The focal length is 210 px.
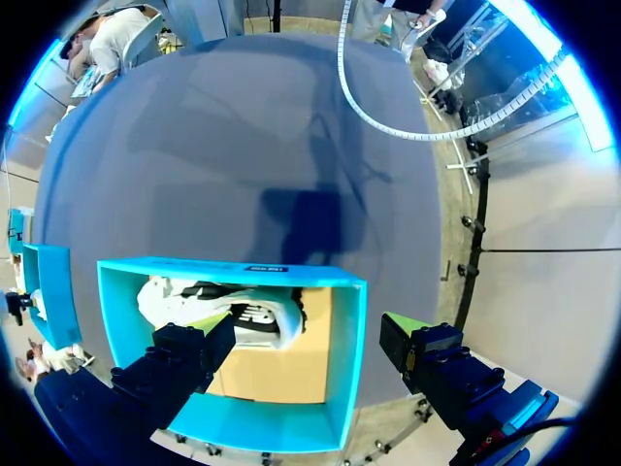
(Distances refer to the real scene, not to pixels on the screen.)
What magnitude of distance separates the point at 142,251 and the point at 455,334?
47.2 cm

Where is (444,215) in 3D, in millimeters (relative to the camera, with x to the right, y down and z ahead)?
(977, -161, 1240)

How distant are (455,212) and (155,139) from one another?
1720mm

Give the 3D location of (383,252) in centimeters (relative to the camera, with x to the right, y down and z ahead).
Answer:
(13.6, 2.8, 35.7)

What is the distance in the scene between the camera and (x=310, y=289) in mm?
338

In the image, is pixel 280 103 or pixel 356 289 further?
pixel 280 103

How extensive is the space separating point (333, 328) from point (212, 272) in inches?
8.83

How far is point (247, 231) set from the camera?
33.7cm

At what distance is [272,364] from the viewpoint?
0.324 meters

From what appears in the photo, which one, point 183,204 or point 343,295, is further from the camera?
point 183,204

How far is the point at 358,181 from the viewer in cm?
35.9

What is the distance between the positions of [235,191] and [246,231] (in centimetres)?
7.4

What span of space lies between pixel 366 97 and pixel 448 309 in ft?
4.928

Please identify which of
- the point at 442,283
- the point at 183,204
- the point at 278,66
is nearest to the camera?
the point at 183,204

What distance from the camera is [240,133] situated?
343 mm

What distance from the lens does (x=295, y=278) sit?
0.205 m

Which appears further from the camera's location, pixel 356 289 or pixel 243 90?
pixel 243 90

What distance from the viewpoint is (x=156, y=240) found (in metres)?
0.319

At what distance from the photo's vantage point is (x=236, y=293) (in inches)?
10.06

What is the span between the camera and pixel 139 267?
0.184 meters

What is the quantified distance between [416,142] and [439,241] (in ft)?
0.732

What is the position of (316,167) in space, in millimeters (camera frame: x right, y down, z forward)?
(14, -125, 353)

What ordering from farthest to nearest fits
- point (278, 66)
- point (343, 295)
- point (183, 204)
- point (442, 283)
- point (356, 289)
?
point (442, 283) → point (278, 66) → point (183, 204) → point (343, 295) → point (356, 289)
